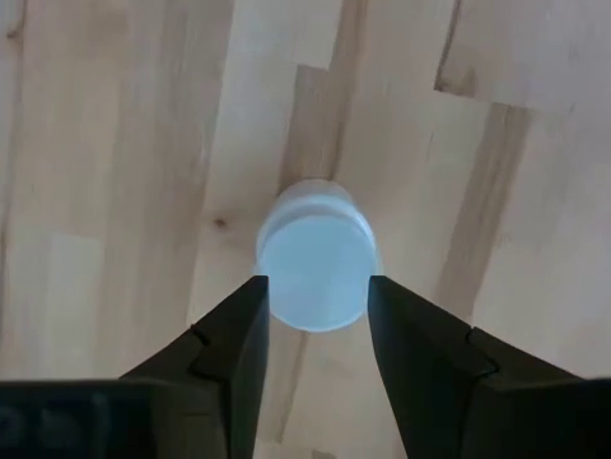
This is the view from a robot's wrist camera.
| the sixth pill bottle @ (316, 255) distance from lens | 0.12 m |
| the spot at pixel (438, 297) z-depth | 0.19 m |
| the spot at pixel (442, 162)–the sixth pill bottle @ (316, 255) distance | 0.09 m |
